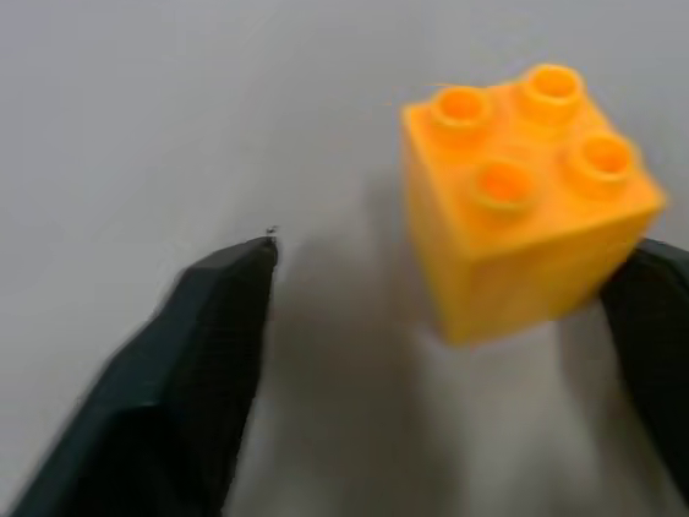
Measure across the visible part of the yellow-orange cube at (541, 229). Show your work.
Physical size ≈ 4.2 cm
Edges: (494, 86), (569, 311)
Apparent size = √((569 − 494)² + (311 − 86)²) = 237 px
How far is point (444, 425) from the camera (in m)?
0.085
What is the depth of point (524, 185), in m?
0.069
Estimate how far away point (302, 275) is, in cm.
10.2
